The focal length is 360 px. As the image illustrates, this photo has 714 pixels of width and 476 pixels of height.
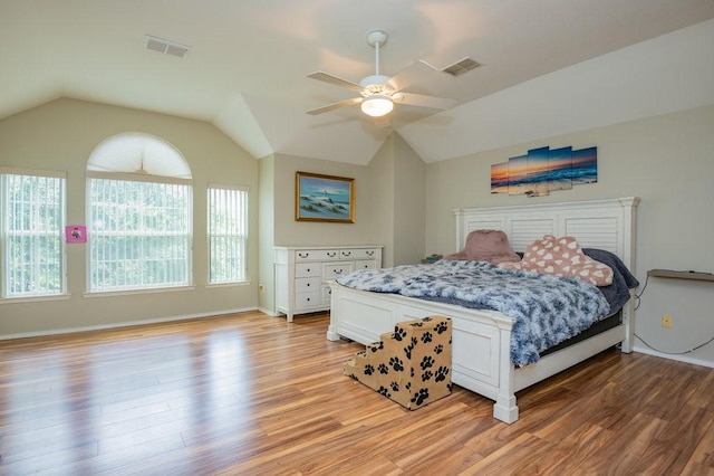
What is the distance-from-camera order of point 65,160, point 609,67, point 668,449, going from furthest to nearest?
point 65,160 > point 609,67 > point 668,449

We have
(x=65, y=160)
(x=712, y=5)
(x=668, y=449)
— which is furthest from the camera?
(x=65, y=160)

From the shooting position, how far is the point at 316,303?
5.09 meters

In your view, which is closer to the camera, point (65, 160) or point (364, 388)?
point (364, 388)

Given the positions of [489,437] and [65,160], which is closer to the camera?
[489,437]

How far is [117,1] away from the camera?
2455mm

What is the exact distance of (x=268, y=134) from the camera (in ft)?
15.6

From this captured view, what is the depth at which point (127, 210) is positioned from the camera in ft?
15.2

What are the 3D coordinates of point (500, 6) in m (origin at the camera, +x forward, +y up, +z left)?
(2.52, 1.60, -0.99)

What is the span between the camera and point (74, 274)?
14.0ft

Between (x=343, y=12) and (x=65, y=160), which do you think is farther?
(x=65, y=160)

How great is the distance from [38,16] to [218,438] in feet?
10.1

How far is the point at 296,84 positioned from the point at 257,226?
2.39 meters

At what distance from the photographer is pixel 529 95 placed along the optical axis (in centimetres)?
402

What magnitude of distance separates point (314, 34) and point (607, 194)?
3.43 meters

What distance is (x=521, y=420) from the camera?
7.54 ft

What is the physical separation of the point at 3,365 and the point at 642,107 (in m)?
6.36

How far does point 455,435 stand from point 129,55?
394 centimetres

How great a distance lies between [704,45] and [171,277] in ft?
19.7

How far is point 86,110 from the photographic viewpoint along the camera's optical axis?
432 centimetres

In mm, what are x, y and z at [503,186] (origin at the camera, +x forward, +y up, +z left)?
(4883, 695, -1966)

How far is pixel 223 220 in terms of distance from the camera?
5277 mm

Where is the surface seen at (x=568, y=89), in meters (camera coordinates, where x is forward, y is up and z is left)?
(3.75, 1.52, -2.18)
